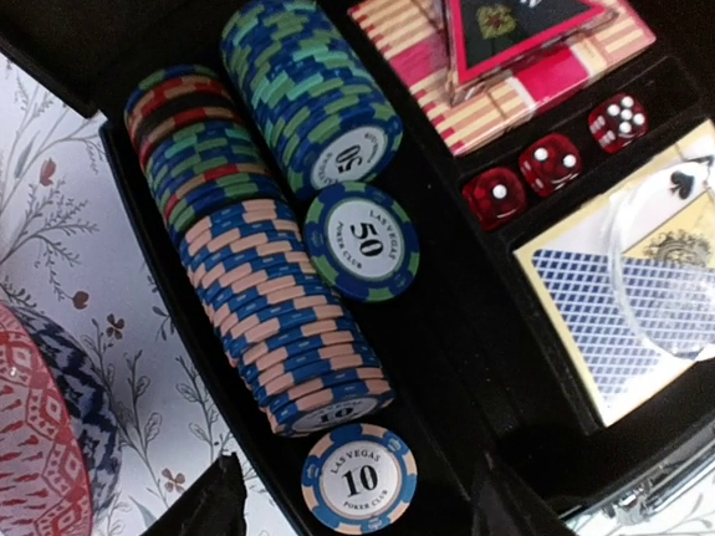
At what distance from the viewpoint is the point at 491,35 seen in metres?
0.110

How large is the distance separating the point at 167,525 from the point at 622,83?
0.572 ft

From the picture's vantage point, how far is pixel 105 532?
174 millimetres

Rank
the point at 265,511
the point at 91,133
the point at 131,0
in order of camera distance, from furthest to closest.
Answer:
the point at 91,133
the point at 265,511
the point at 131,0

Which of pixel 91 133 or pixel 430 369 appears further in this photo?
pixel 91 133

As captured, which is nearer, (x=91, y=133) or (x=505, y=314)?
(x=505, y=314)

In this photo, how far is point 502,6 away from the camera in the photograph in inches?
4.30

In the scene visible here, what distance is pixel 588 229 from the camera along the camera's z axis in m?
0.113

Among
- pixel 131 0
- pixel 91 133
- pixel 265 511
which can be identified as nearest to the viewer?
pixel 131 0

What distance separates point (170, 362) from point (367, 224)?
0.103m

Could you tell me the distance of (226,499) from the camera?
7.7 centimetres

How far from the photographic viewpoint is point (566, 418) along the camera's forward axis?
118 mm

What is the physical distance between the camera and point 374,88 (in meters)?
0.117

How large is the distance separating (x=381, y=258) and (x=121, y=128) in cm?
10.6

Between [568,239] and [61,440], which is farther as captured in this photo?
[61,440]

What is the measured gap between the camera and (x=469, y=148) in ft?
0.399

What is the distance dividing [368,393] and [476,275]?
0.164 ft

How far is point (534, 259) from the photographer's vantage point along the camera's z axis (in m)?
0.117

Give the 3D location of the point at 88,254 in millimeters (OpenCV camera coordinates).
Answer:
(-128, -6, 175)

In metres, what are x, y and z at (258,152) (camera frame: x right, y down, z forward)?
(-0.032, -0.037, 0.130)

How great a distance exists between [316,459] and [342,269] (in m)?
0.063

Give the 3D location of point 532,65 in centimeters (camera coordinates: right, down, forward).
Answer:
(5.6, -6.4, 11.6)

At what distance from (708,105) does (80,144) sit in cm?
27.4
